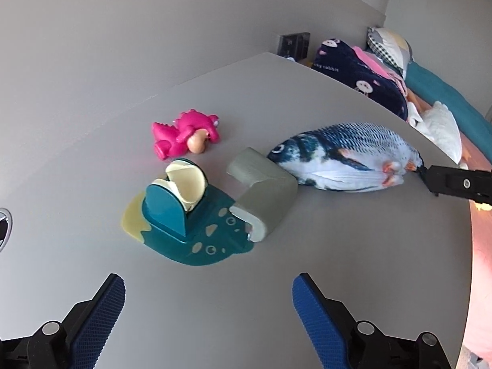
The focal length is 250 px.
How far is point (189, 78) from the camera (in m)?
0.338
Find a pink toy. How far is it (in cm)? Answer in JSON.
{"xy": [194, 126], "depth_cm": 21.6}
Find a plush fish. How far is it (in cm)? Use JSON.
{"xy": [356, 157], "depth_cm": 19.0}
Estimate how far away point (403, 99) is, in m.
0.458
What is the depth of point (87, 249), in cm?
18.3
